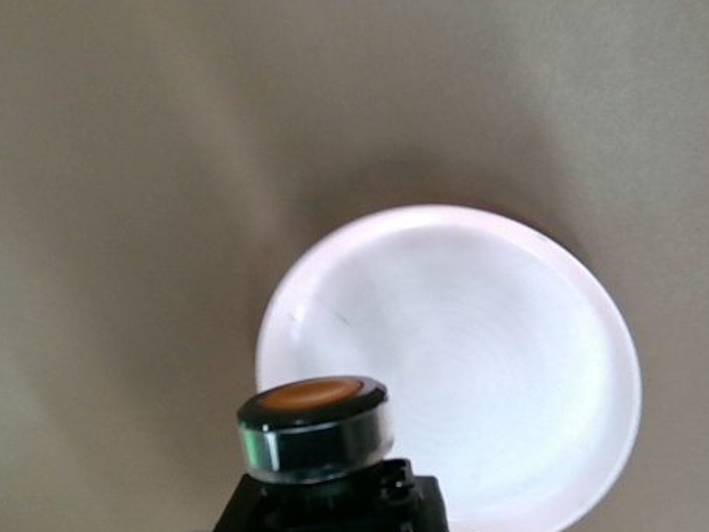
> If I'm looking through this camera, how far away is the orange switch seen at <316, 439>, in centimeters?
12.7cm
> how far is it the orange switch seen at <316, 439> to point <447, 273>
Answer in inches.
6.5in
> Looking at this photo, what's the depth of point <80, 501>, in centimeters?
38.7cm
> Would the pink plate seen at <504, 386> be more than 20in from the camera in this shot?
No
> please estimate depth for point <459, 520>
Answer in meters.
0.307m
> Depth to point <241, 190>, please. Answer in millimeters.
306mm
